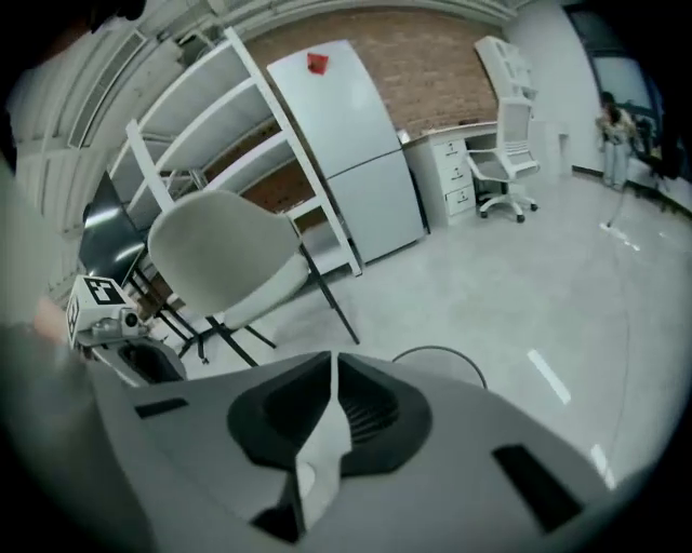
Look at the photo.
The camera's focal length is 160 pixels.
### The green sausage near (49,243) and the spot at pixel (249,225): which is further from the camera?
No green sausage visible

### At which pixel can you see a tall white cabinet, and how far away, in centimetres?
(347,151), 80.3 cm

